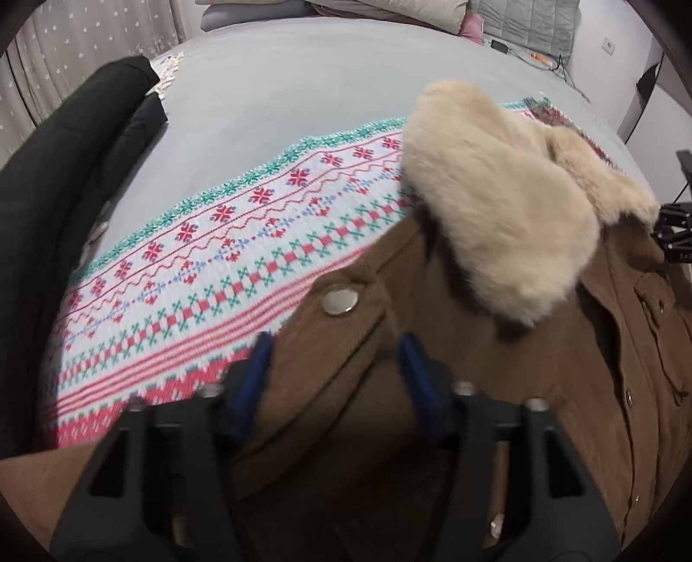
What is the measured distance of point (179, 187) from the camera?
0.567ft

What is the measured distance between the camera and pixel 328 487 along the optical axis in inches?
3.75

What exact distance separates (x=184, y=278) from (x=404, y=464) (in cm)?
15.8

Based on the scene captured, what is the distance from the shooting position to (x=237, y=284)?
146 mm

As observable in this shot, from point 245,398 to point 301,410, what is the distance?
0.104 ft

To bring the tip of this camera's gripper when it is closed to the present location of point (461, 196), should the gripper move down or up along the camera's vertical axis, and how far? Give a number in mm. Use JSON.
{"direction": "up", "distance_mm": 78}

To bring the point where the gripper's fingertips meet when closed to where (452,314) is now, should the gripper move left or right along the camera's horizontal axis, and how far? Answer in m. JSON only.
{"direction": "right", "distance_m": 0.061}

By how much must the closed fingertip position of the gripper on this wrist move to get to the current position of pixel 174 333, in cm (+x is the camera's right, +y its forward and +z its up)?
(-9.2, 0.2, 0.8)

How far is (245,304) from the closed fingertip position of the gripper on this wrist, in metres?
0.057

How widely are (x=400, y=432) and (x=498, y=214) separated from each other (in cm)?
11.1

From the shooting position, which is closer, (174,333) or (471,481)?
(471,481)

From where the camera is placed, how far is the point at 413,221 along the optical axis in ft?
0.488

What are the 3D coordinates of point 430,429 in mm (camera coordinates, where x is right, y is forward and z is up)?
(27, 68, -42)

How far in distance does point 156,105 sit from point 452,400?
1.226 feet

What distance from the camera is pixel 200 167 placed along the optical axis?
0.599ft

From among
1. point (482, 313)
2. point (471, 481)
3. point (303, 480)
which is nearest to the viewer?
point (471, 481)

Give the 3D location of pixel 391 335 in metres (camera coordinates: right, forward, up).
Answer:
(0.025, 0.123, -0.023)

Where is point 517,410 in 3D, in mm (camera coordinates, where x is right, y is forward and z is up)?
(61, 69, -42)

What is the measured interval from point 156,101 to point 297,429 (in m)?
0.355

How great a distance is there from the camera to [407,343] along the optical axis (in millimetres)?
103

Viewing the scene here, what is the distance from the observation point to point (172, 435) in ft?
0.207

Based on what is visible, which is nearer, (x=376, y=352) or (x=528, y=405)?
(x=528, y=405)

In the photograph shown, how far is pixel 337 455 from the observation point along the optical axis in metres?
0.100

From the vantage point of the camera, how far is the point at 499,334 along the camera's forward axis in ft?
0.417

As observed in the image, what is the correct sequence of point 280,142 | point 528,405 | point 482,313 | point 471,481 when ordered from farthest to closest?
point 280,142
point 482,313
point 528,405
point 471,481

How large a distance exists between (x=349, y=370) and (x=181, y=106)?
1.184 feet
